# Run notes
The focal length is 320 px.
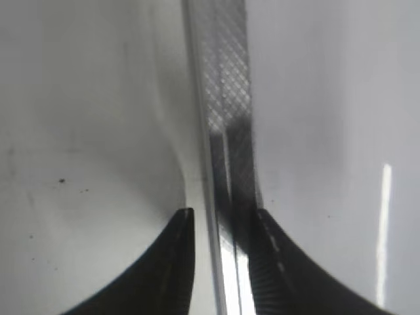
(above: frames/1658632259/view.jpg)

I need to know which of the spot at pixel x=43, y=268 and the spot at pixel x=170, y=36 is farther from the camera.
spot at pixel x=43, y=268
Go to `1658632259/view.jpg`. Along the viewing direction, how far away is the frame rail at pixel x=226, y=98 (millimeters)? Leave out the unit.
107
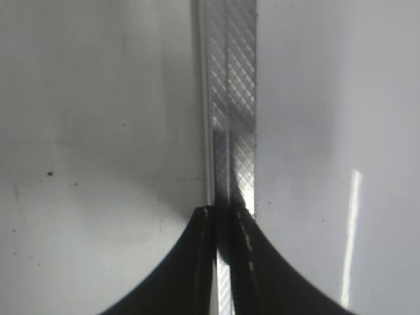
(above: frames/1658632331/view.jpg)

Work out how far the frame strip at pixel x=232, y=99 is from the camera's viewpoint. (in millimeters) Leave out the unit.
108
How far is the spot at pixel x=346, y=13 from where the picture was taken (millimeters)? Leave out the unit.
109
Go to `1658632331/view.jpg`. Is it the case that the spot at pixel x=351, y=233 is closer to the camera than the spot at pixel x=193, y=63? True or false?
False.
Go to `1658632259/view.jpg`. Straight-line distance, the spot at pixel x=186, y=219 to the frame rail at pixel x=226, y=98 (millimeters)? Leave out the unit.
42
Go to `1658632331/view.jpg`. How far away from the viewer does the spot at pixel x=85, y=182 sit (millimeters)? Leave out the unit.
114
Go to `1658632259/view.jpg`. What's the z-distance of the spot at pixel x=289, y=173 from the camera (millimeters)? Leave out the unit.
119
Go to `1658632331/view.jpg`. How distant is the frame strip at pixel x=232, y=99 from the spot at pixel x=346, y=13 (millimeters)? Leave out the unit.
48
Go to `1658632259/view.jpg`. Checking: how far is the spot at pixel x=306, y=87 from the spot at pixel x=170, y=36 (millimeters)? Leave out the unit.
49
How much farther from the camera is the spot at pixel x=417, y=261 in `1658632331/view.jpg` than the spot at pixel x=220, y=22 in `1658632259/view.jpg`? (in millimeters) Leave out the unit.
47
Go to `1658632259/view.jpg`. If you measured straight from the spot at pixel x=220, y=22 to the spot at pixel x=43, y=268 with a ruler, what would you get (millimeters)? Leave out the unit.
111
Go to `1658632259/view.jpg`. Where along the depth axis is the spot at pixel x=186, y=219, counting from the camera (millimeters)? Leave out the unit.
105
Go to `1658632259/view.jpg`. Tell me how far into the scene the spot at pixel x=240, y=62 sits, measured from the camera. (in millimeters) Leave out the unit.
106
